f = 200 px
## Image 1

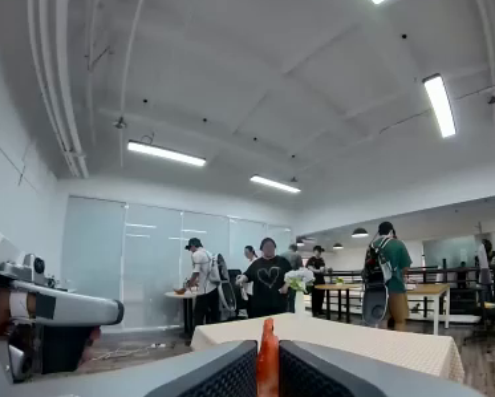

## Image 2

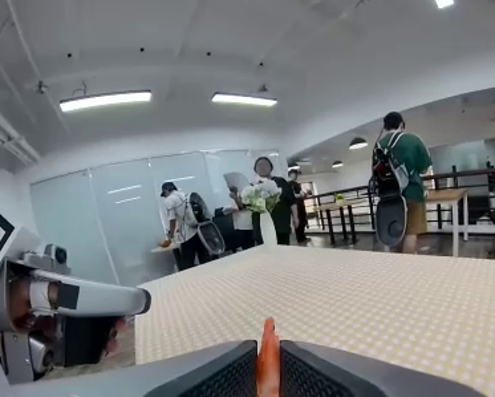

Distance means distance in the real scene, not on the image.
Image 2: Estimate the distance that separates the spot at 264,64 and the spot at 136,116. 2.54 m
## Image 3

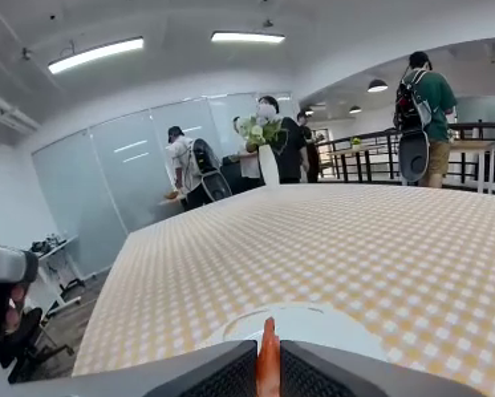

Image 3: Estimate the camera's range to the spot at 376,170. 3.96 m
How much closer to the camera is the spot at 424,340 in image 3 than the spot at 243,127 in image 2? 4.53 m
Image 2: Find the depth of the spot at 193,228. 2.66 m
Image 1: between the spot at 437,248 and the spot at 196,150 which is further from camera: The spot at 437,248
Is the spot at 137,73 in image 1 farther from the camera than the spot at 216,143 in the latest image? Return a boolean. False
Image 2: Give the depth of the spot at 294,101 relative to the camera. 4.60 m
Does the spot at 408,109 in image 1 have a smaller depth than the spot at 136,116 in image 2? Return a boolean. True
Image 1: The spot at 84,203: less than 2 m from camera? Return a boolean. False
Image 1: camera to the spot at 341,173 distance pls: 4.63 m
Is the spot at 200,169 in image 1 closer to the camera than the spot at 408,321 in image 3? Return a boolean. False
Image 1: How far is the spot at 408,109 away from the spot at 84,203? 5.73 m
